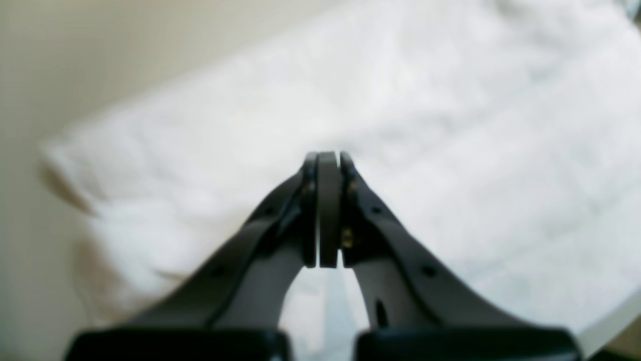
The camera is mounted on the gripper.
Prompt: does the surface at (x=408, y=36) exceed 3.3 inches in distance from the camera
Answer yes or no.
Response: Yes

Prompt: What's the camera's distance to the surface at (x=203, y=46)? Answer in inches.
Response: 7.6 inches, roughly.

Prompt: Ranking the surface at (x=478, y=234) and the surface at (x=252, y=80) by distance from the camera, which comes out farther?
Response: The more distant is the surface at (x=252, y=80).

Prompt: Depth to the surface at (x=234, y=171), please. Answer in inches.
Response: I'd estimate 7.0 inches.

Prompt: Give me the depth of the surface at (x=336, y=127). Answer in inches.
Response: Estimated at 7.0 inches.

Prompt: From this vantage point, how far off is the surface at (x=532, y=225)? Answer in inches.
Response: Somewhere near 6.2 inches.

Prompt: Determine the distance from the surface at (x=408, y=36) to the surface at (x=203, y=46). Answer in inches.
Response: It comes to 5.6 inches.

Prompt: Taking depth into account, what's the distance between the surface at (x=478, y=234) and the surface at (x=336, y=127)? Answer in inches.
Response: Straight line: 4.2 inches.

